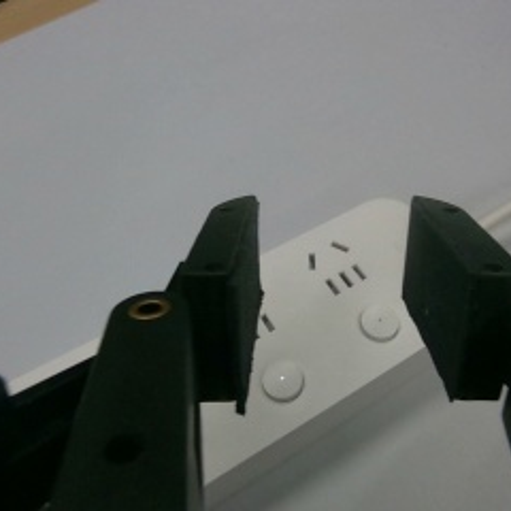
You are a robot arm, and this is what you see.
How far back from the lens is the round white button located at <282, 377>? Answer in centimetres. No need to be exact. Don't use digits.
Sixteen centimetres
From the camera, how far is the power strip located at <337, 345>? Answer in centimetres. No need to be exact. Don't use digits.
Seventeen centimetres
